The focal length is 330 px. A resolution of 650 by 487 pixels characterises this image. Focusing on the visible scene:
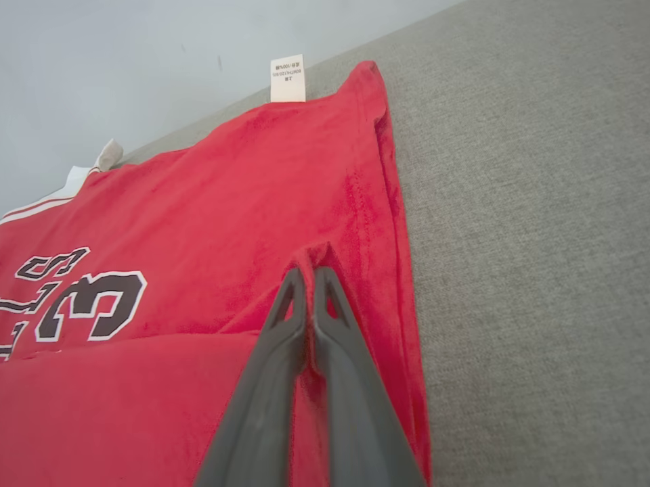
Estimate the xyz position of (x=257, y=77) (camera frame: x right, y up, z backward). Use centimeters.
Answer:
(-9.3, 23.0, -47.4)

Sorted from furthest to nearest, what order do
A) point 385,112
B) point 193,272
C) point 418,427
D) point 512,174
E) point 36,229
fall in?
point 36,229 > point 385,112 > point 193,272 > point 512,174 > point 418,427

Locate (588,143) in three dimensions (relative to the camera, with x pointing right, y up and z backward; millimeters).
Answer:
(113, 43, -142)

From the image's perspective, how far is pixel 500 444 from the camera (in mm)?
94

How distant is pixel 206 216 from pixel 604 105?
21.4 cm

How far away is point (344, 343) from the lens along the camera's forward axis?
75mm

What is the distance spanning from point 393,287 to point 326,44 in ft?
1.384

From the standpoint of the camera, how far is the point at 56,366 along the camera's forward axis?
6.81 inches

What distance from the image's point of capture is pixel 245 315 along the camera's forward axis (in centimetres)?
14.8

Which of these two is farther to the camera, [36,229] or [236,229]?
[36,229]

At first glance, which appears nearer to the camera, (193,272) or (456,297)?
(456,297)

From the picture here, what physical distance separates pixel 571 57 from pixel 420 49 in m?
0.102

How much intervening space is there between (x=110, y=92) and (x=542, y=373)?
59.1cm

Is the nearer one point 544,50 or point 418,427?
point 418,427

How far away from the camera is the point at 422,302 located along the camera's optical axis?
126 millimetres

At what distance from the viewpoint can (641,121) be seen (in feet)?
0.460

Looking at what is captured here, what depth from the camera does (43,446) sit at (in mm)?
147

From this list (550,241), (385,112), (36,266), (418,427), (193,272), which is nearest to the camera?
(418,427)

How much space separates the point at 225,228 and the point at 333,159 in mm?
74

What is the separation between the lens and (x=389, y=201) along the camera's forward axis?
159mm

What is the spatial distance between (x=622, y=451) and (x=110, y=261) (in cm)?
26.5

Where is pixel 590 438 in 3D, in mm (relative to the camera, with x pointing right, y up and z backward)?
(75, -55, -87)

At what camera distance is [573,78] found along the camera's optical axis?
0.558ft
